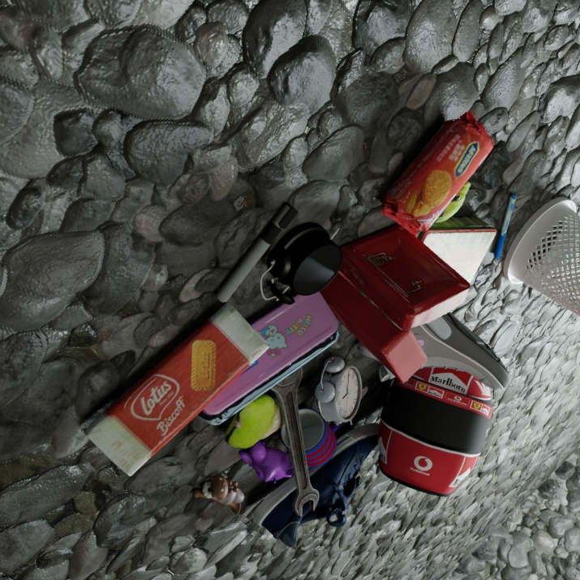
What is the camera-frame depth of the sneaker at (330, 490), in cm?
131.5
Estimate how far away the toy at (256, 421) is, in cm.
108.8
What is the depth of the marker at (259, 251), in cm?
87.4
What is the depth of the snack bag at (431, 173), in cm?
99.2
